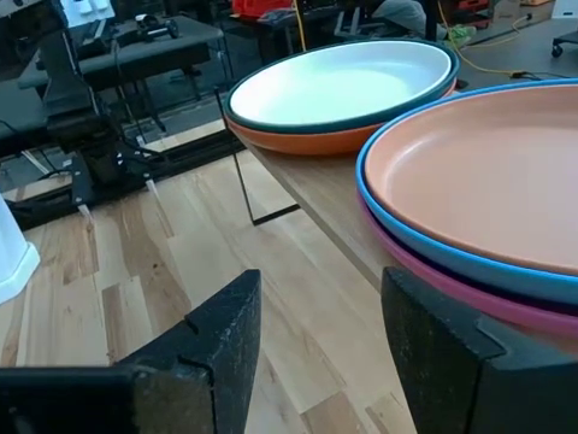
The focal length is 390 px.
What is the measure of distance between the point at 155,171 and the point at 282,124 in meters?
0.424

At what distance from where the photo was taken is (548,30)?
339.0 cm

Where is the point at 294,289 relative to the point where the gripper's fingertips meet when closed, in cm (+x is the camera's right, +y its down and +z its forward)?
(-0.4, 5.5, 29.0)

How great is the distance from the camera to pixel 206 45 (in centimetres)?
92.0

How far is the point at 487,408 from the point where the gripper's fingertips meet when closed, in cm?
5.5

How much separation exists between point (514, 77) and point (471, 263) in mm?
3193

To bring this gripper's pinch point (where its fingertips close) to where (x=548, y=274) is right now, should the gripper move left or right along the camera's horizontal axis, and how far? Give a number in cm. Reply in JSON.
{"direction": "right", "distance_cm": 7.1}

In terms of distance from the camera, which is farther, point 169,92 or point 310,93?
point 169,92

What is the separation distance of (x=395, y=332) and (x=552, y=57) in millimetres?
3636

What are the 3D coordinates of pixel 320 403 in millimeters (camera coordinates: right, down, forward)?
(24, 143, 300)

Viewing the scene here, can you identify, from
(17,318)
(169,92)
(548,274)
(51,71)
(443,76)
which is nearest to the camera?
(548,274)

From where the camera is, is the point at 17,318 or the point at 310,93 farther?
the point at 17,318

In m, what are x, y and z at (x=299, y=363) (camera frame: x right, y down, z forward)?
(0.009, 0.123, 0.330)

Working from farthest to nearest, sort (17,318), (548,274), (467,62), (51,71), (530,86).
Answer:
(467,62), (51,71), (17,318), (530,86), (548,274)

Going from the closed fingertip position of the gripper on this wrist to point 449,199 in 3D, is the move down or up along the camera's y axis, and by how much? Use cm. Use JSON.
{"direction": "up", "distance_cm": 2.8}

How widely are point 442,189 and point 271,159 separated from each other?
14.1 centimetres

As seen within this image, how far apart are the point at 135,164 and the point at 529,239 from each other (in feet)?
1.942

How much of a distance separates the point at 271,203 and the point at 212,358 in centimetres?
47.6

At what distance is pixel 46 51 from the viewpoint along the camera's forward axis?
21.26 inches

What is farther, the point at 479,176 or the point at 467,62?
the point at 467,62

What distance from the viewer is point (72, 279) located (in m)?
0.475

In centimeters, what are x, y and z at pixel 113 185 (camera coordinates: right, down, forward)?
(-27.9, -5.1, 61.9)

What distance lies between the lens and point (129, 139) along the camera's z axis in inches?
25.63

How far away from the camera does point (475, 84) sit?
9.030ft

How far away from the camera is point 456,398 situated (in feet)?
0.222

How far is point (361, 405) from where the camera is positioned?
0.962 ft

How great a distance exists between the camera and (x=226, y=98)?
0.344 metres
